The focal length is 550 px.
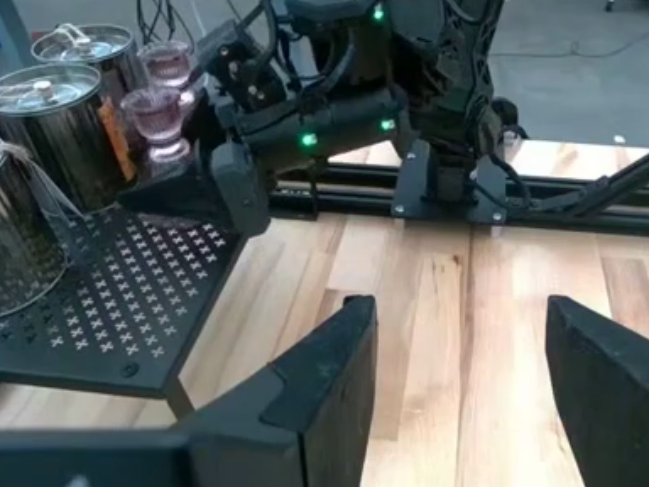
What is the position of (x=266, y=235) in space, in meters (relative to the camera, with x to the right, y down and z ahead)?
(-0.062, -0.009, 0.631)

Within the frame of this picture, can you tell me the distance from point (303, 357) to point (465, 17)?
1.317ft

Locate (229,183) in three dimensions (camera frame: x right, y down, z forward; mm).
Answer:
(-56, -36, 342)

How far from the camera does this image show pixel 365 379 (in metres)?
0.089

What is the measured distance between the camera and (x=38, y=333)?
1.197ft

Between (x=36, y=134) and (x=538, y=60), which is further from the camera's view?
(x=538, y=60)

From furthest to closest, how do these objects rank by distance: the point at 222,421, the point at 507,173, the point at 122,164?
the point at 507,173 > the point at 122,164 > the point at 222,421

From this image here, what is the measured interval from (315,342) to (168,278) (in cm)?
32.2

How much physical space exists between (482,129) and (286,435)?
1.655ft

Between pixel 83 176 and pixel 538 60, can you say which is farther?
pixel 538 60

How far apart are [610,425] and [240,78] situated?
0.334 meters

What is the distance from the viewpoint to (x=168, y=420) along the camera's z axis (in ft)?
1.536

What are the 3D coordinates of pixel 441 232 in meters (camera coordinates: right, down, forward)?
(0.133, -0.013, 0.605)

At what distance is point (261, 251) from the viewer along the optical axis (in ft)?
2.009

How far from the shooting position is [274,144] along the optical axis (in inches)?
15.44

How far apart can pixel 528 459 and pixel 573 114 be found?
8.171 feet

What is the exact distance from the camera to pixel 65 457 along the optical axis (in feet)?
0.125

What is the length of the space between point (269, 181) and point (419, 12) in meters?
0.168

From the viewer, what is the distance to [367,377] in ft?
0.299

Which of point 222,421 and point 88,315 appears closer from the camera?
point 222,421

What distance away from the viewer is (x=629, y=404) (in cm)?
6.8

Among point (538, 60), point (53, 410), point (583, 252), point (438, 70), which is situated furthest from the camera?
point (538, 60)

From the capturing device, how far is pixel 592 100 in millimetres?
2590
